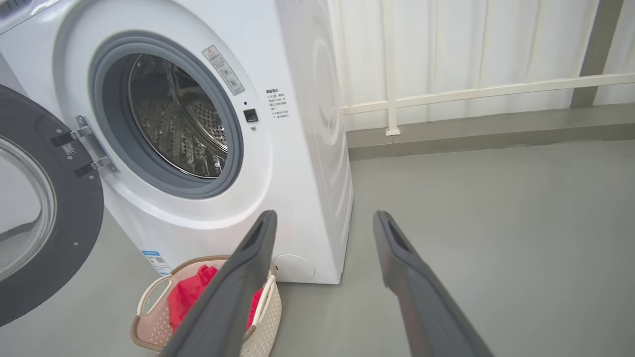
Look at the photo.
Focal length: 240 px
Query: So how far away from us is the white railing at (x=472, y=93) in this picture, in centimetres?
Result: 113.1 cm
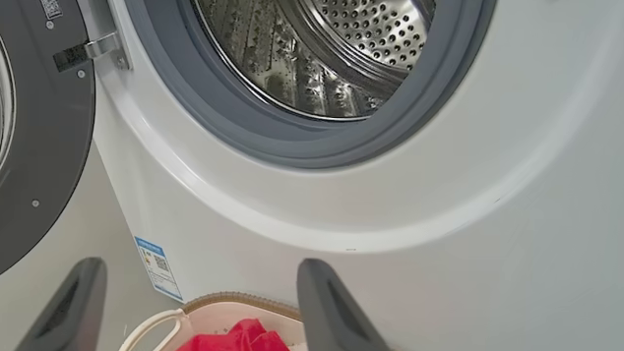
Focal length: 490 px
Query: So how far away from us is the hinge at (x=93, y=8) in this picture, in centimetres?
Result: 49.1 cm
